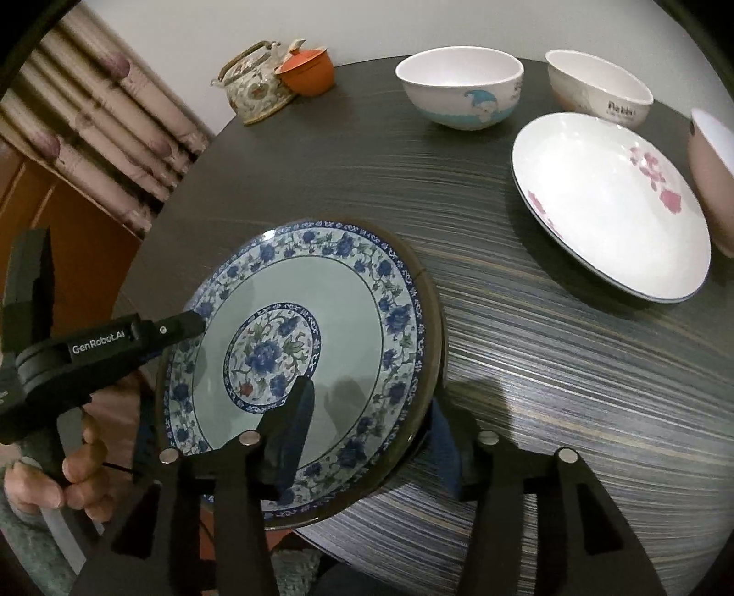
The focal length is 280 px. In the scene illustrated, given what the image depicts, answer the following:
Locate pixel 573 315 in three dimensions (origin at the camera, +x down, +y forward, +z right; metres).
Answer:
(0.003, 0.132, 0.117)

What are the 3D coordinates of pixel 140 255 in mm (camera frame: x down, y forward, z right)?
(-93, 359, -392)

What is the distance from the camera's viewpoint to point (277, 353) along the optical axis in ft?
0.541

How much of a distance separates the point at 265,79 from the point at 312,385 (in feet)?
1.515

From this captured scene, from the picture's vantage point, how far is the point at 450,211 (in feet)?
0.601

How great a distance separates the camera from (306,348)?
0.160m

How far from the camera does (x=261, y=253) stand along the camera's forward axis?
7.70 inches

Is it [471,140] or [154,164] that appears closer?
[471,140]

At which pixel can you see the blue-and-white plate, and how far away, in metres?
[317, 321], 0.163 metres

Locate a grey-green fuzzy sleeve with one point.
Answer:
(37,550)

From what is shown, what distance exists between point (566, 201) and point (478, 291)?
9.6cm

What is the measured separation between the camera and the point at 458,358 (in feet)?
0.480

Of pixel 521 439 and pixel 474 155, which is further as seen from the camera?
pixel 474 155

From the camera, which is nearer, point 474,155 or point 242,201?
point 474,155

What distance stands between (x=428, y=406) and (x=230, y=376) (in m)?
0.130

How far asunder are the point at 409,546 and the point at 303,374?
0.392ft

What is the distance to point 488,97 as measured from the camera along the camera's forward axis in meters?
0.154

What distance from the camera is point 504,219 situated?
16.7cm

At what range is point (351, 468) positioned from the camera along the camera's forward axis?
0.111 metres
